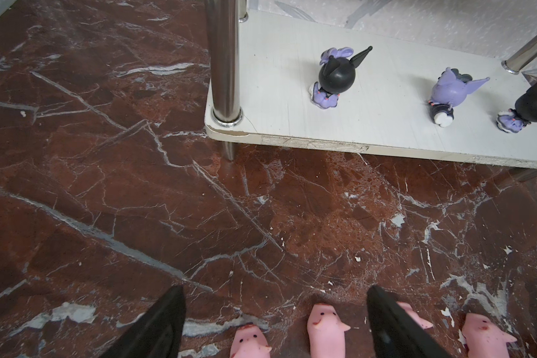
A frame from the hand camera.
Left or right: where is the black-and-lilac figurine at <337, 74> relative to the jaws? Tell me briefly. Right, that's it.
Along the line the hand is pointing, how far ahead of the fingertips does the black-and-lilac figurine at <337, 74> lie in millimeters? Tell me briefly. Still 163 mm.
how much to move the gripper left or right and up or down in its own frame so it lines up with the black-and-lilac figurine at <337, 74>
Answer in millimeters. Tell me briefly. It's 56 mm to the right and 73 mm up.
